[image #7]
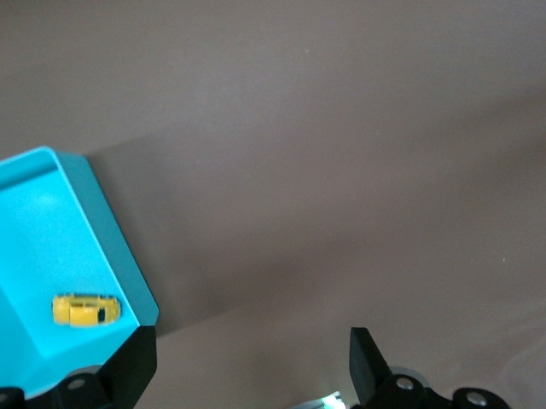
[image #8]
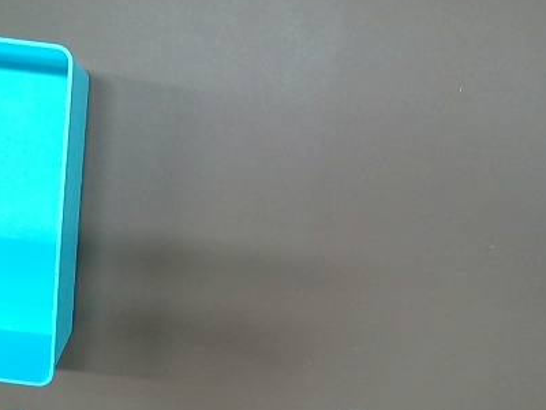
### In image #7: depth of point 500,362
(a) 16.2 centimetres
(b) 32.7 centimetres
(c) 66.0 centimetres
c

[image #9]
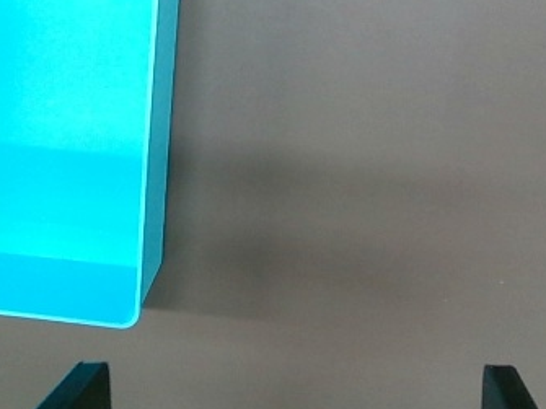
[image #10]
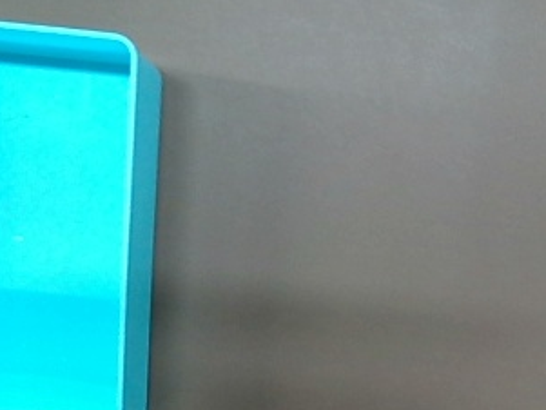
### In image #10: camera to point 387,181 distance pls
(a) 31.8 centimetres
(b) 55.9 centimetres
b

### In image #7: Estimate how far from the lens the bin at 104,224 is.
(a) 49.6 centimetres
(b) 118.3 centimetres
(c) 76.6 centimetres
a

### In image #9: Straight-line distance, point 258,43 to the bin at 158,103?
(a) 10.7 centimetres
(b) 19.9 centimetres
a

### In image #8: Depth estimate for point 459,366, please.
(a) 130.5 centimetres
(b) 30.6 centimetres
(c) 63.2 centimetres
c

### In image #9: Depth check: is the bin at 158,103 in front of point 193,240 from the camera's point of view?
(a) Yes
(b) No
a

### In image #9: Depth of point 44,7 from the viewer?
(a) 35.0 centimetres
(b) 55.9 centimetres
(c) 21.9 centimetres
b

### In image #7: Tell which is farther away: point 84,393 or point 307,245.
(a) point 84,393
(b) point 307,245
b

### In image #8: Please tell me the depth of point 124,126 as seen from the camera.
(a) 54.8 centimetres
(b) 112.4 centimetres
a

